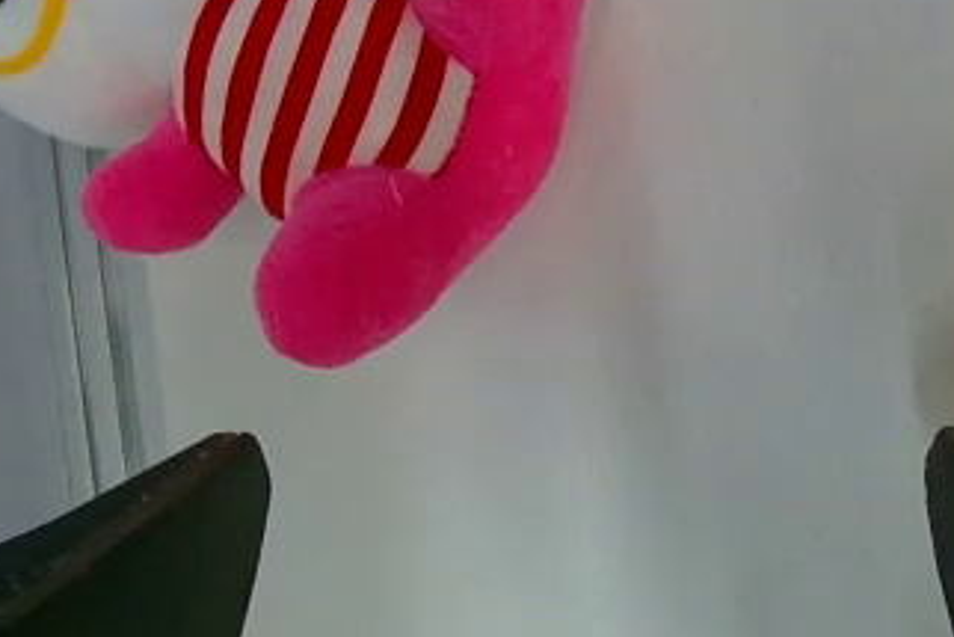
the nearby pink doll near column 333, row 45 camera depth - 24.6 cm
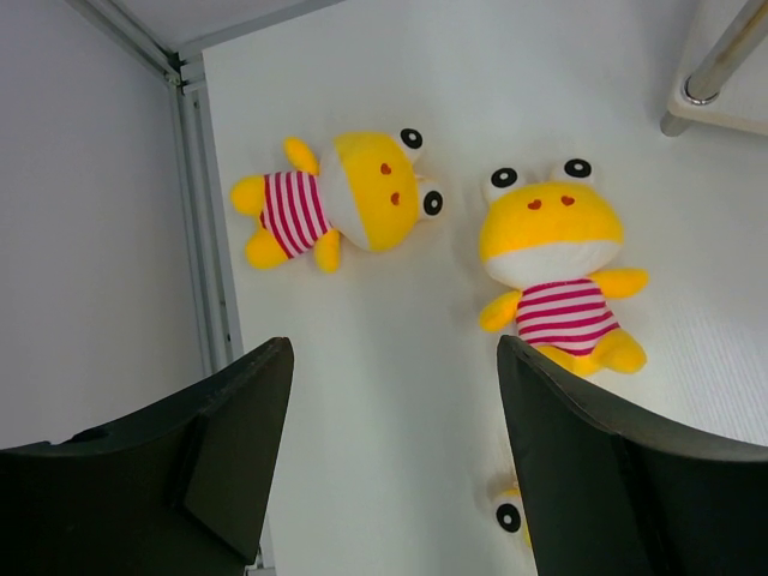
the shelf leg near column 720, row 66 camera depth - 35.3 cm
